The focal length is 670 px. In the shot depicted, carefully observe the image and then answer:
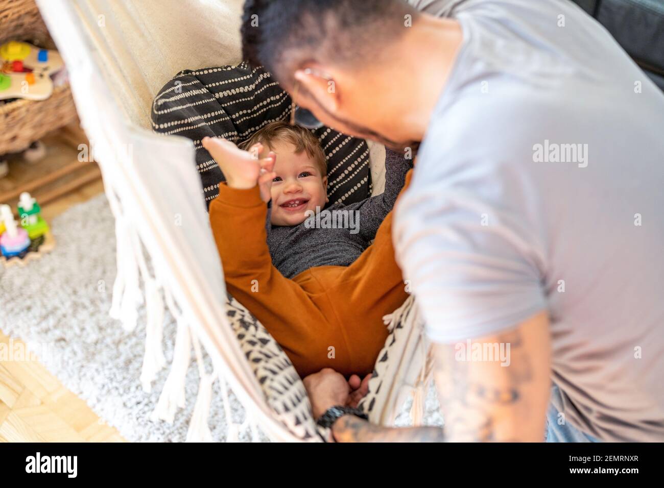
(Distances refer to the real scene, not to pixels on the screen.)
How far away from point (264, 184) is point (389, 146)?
36 cm

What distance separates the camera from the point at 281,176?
1470mm

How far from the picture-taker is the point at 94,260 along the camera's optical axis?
1.83 meters

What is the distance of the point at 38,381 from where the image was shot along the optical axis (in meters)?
1.56

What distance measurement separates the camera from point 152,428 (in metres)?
1.43

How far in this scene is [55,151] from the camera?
7.20 feet

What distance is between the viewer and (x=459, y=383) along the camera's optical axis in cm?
69

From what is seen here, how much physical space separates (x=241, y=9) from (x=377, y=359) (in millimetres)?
857

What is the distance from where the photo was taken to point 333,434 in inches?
36.8

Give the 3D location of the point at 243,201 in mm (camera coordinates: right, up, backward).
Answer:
(-142, 69, -1085)

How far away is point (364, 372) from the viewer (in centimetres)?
117

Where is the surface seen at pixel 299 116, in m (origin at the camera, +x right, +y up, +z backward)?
(-0.04, 0.17, -0.89)

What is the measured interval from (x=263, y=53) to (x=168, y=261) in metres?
0.27

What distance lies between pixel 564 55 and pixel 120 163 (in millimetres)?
510

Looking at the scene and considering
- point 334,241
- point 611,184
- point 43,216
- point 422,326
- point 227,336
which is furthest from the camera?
point 43,216

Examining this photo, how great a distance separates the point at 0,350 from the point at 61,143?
34.0 inches

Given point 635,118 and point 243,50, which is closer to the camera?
point 635,118

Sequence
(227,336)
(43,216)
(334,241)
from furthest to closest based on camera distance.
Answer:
(43,216), (334,241), (227,336)

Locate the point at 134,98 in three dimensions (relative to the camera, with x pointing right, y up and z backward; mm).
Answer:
(-390, 286, -1326)

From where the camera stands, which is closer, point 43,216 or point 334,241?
point 334,241

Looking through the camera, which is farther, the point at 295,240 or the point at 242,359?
the point at 295,240

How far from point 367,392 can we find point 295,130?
0.68 m

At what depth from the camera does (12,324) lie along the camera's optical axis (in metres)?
1.64
